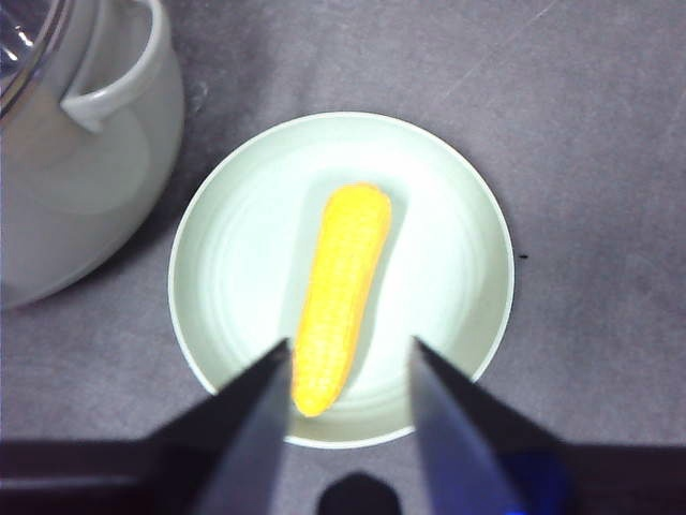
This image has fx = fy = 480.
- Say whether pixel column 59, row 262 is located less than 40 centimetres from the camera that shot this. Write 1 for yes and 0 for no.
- 1
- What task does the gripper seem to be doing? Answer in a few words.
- Picking up or placing corn
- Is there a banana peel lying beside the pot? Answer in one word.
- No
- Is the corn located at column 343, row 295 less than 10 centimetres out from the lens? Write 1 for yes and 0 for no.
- 0
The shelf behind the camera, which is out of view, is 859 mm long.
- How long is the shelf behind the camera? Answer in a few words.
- 859 mm
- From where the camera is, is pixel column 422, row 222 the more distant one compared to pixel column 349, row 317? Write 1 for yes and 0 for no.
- 1
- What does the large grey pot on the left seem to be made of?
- The pot seems to be made of metal.
